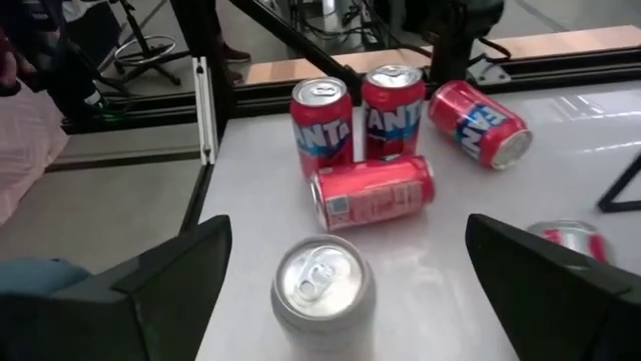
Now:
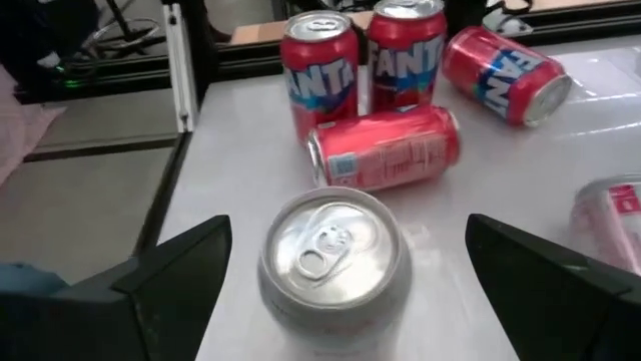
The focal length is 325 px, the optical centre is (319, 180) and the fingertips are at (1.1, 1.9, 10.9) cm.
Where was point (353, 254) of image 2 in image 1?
[335, 283]
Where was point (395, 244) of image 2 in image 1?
[362, 277]
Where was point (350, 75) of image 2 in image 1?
[345, 129]
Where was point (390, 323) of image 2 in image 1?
[360, 329]
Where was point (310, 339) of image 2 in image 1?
[306, 339]
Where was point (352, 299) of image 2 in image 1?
[333, 313]
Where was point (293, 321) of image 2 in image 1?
[294, 327]
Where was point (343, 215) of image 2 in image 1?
[329, 255]
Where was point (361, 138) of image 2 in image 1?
[353, 183]
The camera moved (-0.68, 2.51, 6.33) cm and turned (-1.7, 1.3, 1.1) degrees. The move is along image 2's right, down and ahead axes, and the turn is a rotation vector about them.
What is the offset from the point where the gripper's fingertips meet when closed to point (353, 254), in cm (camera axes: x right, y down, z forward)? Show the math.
Same point in image 1: (335, 283)
Lens distortion: small
Corrected for the turn = (335, 283) rotated by (1.7, -1.3, -1.1) degrees = (329, 272)
Shift in x = 329 - 353 = -24 px
Pixels from centre = 329 - 319 = 10 px
Depth = (focal length * move right - pixels from centre * move ahead) / shift = (325 * (-0.68) - 10 * 6.33) / (-24) = (-221 - 63.3) / (-24) = -284.3 / (-24) = 11.8 cm
Right of the camera = (x - centre x) * depth / focal length = (353 - 319) * 11.8 / 325 = 1.2 cm
Down from the camera = (y - centre y) * depth / focal length = (254 - 180) * 11.8 / 325 = 2.7 cm
Offset = (right, down, depth) - fingertips = (1.2, 2.7, 11.8) - (1.1, 1.9, 10.9) = (0.1, 0.8, 0.9) cm
Between the fingers? maybe
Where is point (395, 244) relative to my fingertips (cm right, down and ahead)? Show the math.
Same point in image 1: (362, 277)
Lens distortion: small
Corrected for the turn = (362, 277) rotated by (1.7, -1.3, -1.1) degrees = (356, 266)
Shift in x = 356 - 395 = -39 px
Pixels from centre = 356 - 319 = 37 px
Depth = (focal length * move right - pixels from centre * move ahead) / shift = (325 * (-0.68) - 37 * 6.33) / (-39) = (-221 - 234.21) / (-39) = -455.21 / (-39) = 11.7 cm
Right of the camera = (x - centre x) * depth / focal length = (395 - 319) * 11.7 / 325 = 2.7 cm
Down from the camera = (y - centre y) * depth / focal length = (244 - 180) * 11.7 / 325 = 2.3 cm
Offset = (right, down, depth) - fingertips = (2.7, 2.3, 11.7) - (1.1, 1.9, 10.9) = (1.6, 0.4, 0.8) cm
Between the fingers? maybe
